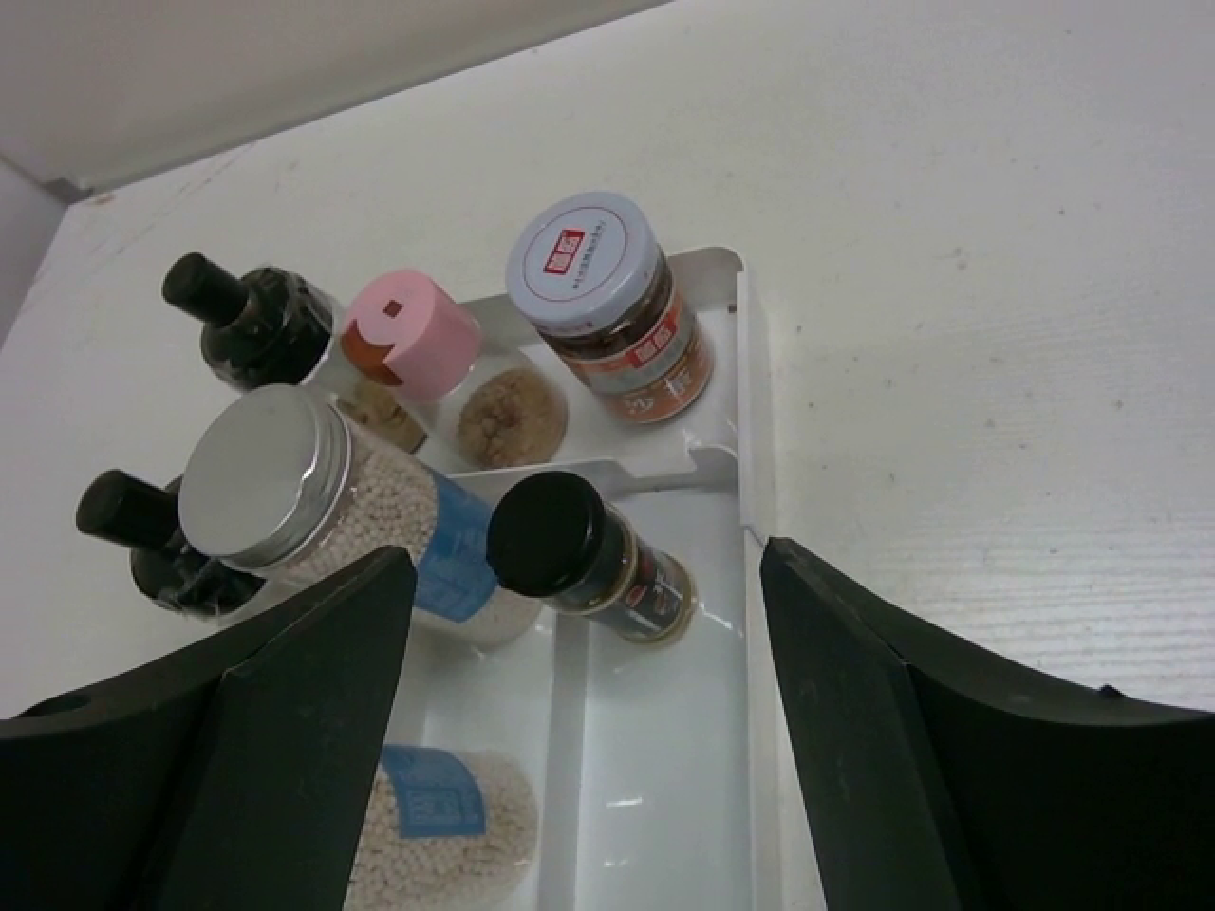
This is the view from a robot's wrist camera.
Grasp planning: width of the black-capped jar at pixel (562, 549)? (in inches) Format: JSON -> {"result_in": 1.5}
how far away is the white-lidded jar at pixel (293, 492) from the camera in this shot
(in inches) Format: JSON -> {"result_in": 8.5}
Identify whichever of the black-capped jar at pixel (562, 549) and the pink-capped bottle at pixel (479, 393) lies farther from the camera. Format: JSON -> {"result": "pink-capped bottle"}
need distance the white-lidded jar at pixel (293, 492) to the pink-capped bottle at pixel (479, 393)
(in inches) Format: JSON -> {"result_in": 5.4}
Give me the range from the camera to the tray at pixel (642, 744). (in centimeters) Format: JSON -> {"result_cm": 29.9}
